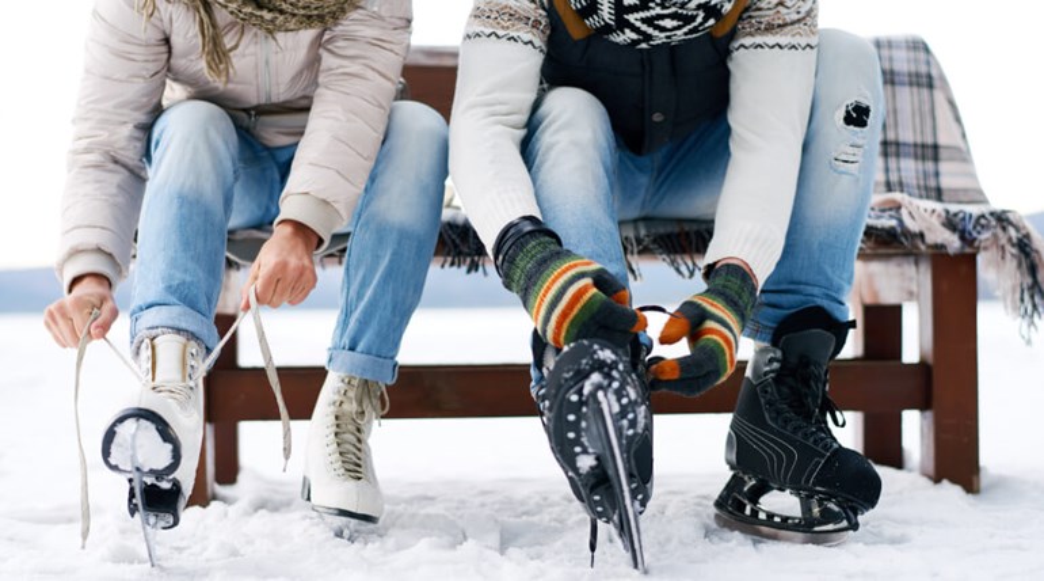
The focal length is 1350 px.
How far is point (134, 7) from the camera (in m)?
1.79
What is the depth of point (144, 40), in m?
1.80
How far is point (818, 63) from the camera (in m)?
1.81
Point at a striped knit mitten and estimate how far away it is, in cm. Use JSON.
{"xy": [563, 288], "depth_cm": 150.2}
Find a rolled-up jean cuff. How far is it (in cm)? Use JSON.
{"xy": [176, 322], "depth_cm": 161.6}
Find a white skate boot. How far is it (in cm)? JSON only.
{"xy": [160, 430], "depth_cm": 150.6}
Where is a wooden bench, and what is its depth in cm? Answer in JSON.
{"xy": [511, 395], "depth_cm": 222.0}
